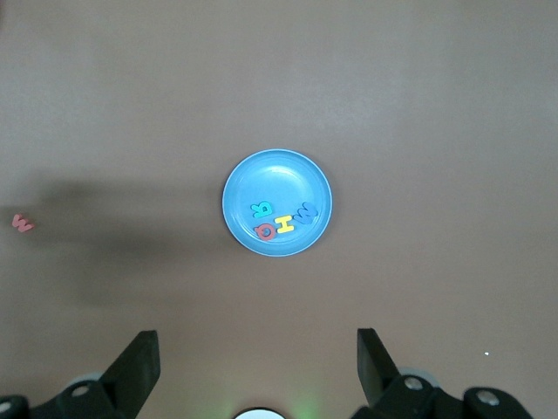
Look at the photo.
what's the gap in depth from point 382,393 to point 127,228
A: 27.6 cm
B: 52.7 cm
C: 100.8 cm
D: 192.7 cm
B
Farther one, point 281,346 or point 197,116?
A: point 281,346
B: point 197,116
A
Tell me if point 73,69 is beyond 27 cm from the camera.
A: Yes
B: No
A
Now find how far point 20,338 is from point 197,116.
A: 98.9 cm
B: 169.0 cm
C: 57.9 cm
C
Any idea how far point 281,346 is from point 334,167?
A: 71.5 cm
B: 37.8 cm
B
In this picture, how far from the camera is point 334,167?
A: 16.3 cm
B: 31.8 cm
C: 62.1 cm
C
